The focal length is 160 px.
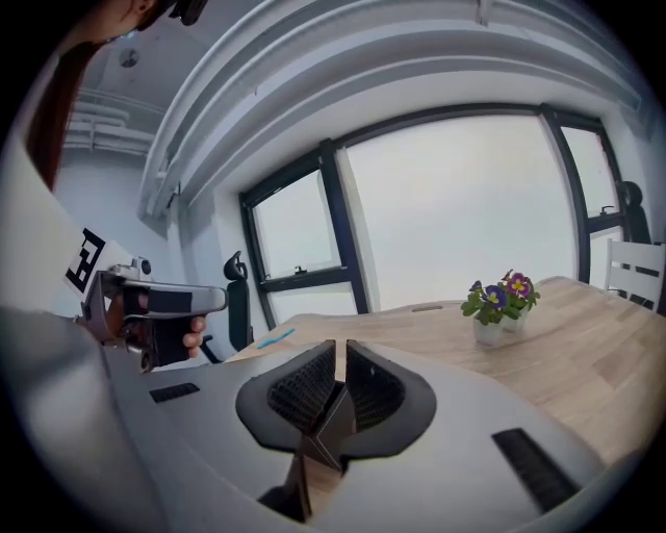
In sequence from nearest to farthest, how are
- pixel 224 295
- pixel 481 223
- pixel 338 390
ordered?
pixel 224 295
pixel 338 390
pixel 481 223

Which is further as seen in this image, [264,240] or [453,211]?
[264,240]

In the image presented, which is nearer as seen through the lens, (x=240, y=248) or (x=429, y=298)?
(x=429, y=298)

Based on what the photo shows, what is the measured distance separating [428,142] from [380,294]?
1.020 metres

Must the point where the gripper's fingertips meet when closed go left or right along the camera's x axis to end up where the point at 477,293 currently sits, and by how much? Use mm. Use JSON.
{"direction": "right", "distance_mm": 316}

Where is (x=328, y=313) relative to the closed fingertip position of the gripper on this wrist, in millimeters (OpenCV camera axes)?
(-90, 311, 1029)

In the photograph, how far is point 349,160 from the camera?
0.929m

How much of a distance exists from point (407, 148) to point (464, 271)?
0.824 meters

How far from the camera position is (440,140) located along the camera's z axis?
0.707 m

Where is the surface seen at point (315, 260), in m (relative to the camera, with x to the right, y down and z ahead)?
(-0.188, -0.032, 1.145)

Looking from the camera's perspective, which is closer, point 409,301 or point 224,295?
point 224,295

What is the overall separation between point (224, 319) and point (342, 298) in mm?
1065

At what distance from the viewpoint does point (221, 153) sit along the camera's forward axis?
0.890 m

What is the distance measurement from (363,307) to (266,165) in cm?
120.8

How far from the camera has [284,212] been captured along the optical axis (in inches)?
45.87

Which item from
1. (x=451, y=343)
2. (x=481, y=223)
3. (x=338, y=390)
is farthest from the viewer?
(x=481, y=223)

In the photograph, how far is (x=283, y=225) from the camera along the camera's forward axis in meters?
1.194

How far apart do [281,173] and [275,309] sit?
1.156m

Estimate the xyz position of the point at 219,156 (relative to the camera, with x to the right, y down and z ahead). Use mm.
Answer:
(-972, -863, 908)

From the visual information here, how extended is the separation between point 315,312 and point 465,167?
1415 mm

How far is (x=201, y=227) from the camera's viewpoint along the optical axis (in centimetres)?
116.0

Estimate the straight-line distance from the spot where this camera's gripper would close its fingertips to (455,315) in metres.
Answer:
0.531

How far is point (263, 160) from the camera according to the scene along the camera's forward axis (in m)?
0.903

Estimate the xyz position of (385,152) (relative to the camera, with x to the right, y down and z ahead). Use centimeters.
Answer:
(27.9, -71.2, 84.6)

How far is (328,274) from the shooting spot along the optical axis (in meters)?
1.052

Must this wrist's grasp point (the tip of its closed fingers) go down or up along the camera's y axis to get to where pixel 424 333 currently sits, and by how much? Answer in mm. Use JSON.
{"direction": "down", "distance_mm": 153}

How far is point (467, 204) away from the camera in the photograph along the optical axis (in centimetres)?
72.6
